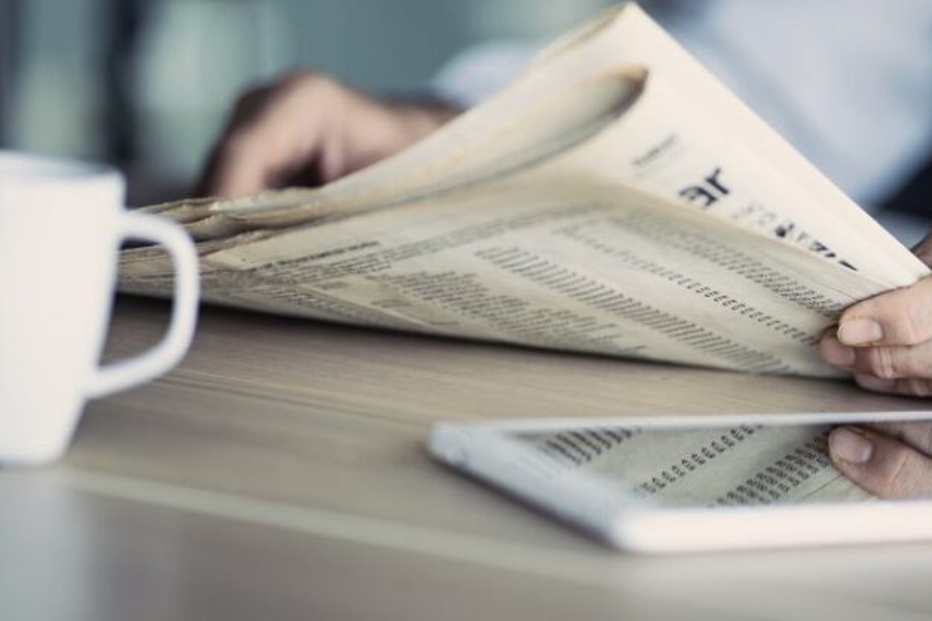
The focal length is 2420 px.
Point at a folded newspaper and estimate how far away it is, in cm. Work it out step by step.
Position in the image: (567, 225)
Edges: (121, 260), (911, 254)
Size in pixels = sqrt((911 - 121)^2 + (260 - 254)^2) = 790 px
Actual size: about 29.1 cm
Depth = focal length * actual size / size in pixels = 2420 * 29.1 / 790 = 89.1 cm
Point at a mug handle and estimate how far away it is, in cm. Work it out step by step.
Position in the image: (177, 315)
Edges: (138, 384), (177, 225)
Size in pixels = sqrt((177 - 138)^2 + (384 - 225)^2) = 164 px
Actual size: about 5.3 cm
Depth = focal length * actual size / size in pixels = 2420 * 5.3 / 164 = 78.2 cm
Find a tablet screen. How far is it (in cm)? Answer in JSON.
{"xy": [815, 464], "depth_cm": 79.7}
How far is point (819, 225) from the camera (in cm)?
87.3
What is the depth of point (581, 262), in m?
0.907
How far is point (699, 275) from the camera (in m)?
0.918
